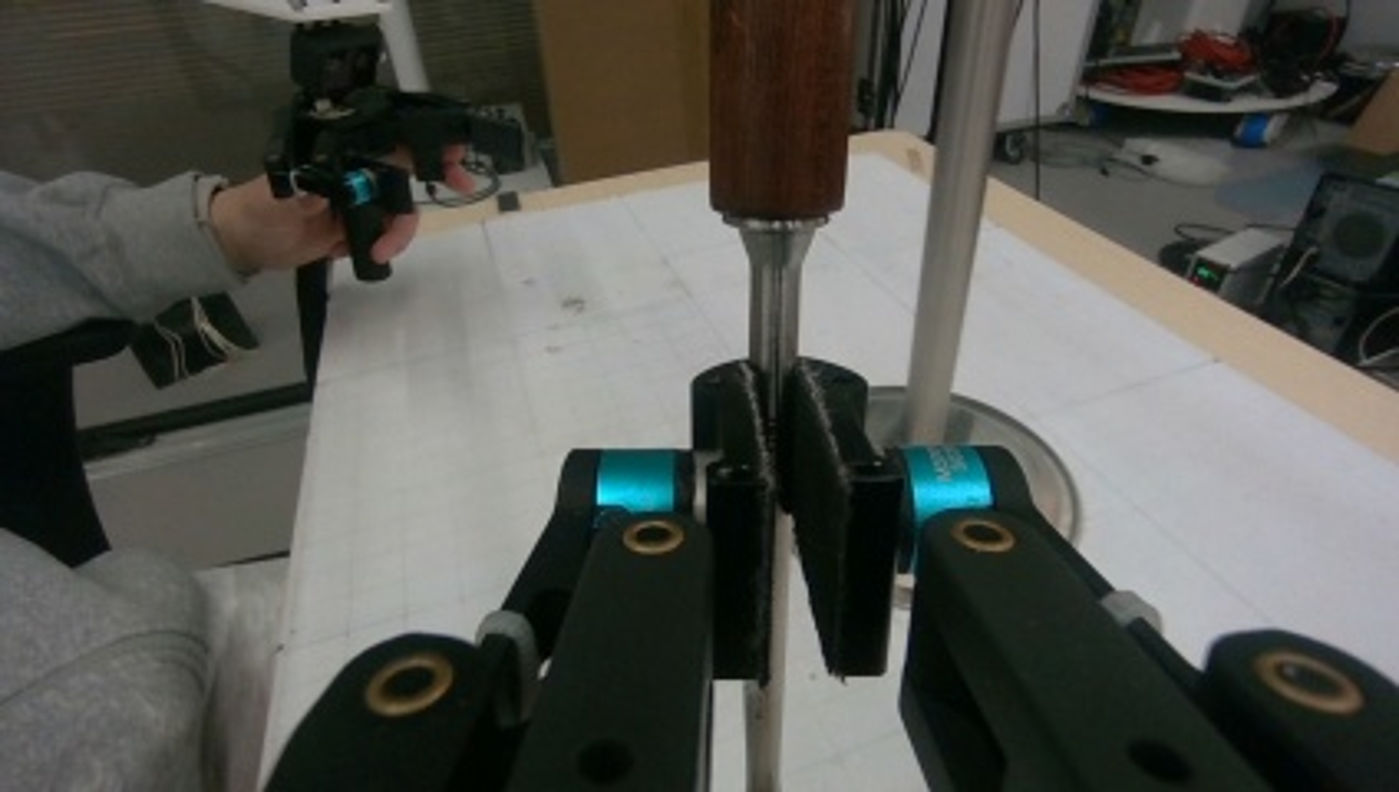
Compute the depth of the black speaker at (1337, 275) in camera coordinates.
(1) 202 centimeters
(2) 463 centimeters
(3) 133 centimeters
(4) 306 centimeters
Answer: (3) 133 centimeters
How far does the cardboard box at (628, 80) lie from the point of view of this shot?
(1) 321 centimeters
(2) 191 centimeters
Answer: (2) 191 centimeters
